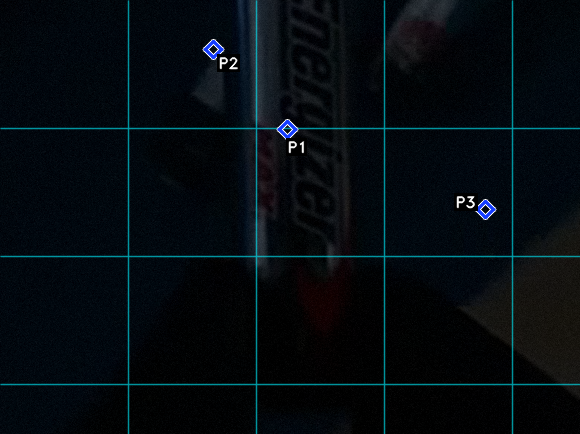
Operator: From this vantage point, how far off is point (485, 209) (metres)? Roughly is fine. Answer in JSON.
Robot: {"value_m": 0.16}
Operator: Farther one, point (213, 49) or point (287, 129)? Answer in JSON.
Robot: {"value": "point (213, 49)"}
